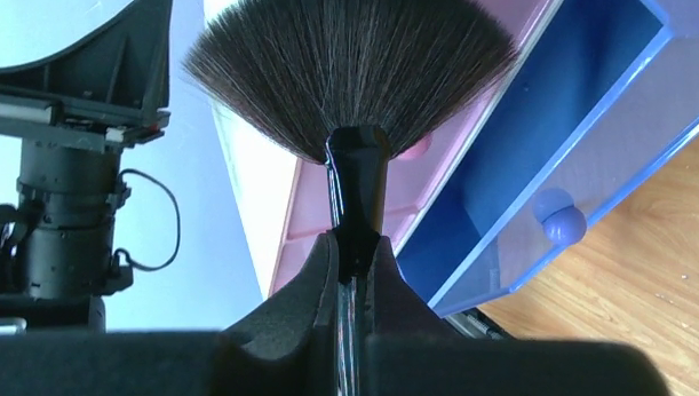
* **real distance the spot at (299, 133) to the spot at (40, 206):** 10 inches.
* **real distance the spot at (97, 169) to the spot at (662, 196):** 14 inches.
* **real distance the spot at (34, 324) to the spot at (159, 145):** 15 inches.
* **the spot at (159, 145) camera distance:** 26 inches.
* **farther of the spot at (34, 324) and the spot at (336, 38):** The spot at (34, 324).
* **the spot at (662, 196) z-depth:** 12 inches.
